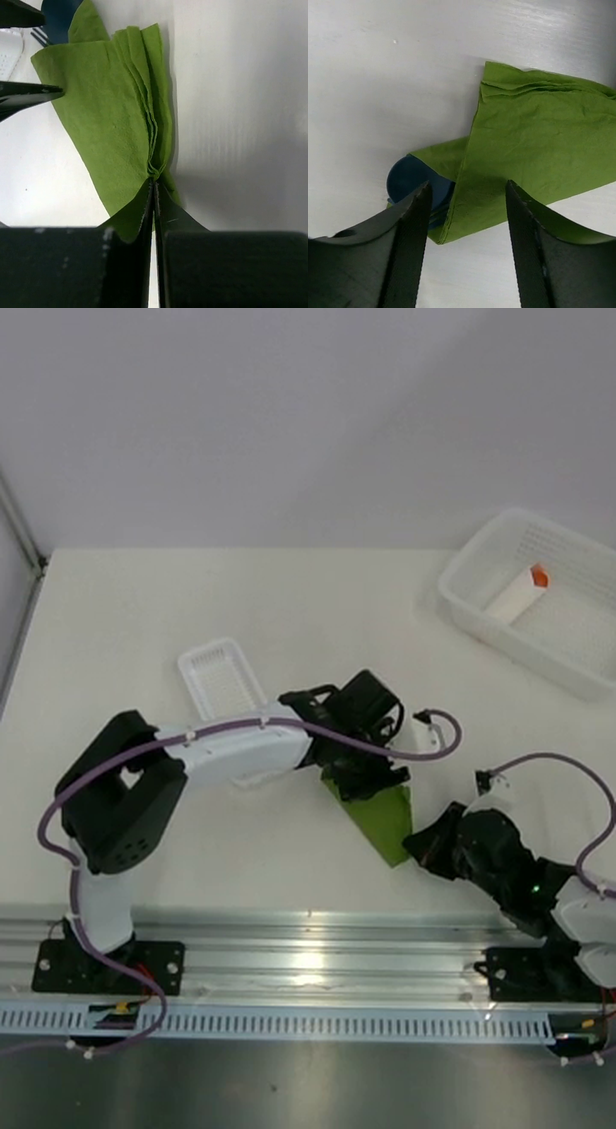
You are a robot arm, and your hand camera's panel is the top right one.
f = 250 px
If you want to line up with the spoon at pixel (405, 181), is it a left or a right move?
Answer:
Left
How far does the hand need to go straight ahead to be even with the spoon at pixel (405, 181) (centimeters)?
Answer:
1.2 cm
